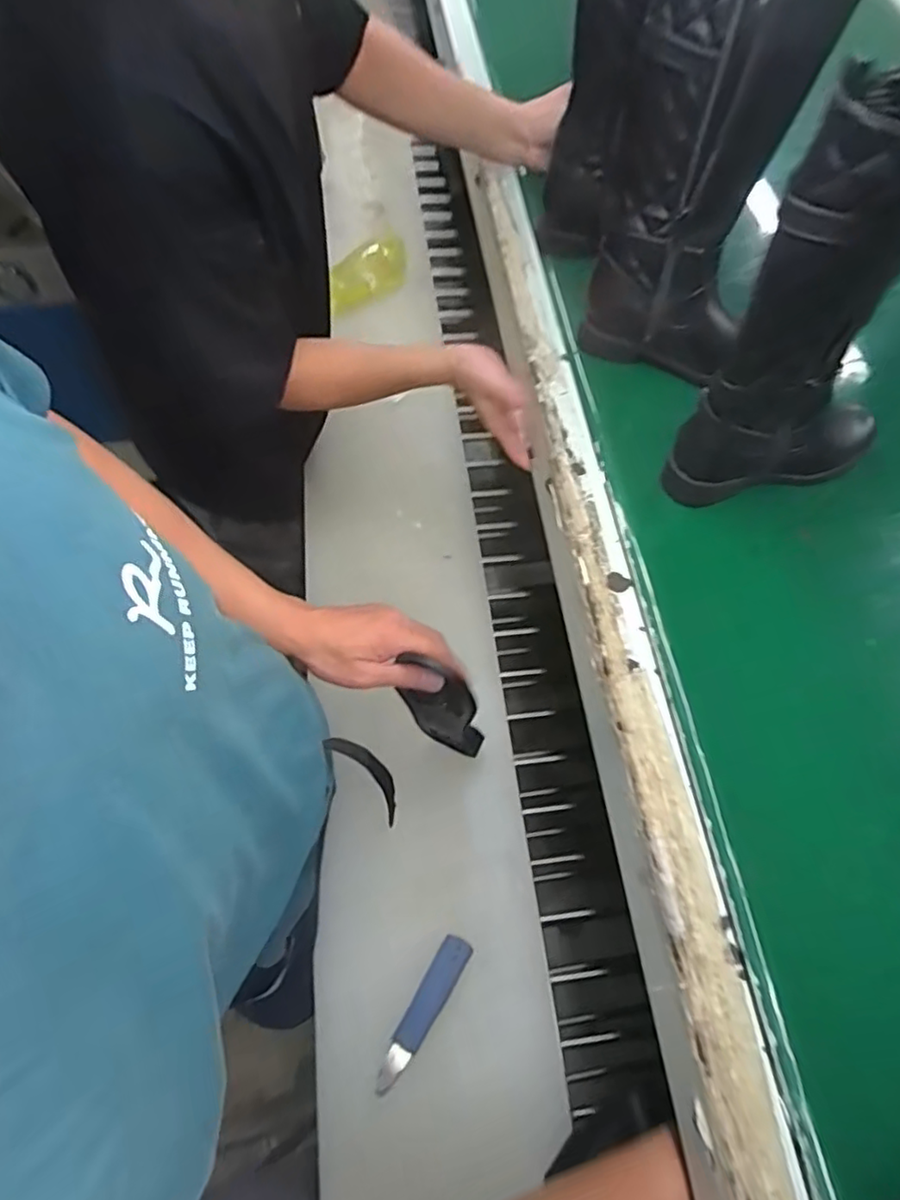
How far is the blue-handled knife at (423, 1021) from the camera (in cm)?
63.7
